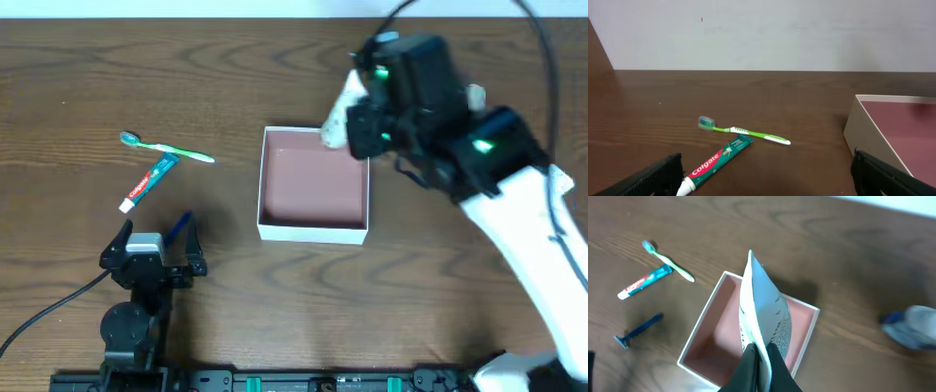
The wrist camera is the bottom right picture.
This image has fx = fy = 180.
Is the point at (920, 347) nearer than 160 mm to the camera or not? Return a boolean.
false
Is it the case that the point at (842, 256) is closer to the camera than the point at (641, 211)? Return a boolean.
true
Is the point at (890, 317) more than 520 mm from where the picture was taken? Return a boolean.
false
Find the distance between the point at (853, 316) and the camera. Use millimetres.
380
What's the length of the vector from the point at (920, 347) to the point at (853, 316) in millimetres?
116
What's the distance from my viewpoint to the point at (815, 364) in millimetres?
366
